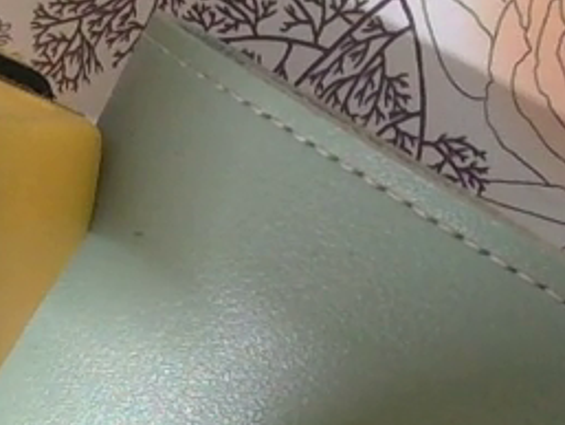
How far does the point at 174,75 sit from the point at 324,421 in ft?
0.143

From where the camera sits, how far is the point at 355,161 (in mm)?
93

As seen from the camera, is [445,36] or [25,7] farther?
[25,7]

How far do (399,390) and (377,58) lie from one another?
0.137 ft

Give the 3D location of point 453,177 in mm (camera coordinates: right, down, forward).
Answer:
(20, -4, 106)

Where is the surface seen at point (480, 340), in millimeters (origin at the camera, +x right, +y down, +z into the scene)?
(19, 13, 88)

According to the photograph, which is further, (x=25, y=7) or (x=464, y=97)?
(x=25, y=7)

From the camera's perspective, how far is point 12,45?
131mm

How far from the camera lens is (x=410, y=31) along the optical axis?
0.353 feet

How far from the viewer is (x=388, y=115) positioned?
10.9 cm

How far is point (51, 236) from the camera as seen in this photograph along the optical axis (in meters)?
0.092

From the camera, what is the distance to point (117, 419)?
4.14 inches

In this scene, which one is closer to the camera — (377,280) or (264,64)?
(377,280)

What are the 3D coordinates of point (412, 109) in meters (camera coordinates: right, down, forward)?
(0.015, -0.013, 0.108)

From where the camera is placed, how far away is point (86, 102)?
12.6cm

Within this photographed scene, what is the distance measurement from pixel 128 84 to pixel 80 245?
21mm

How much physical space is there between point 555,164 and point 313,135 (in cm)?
2.8

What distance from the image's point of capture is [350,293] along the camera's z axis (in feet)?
0.306

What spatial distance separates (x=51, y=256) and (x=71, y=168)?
10 millimetres

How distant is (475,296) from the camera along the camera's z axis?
0.088 m
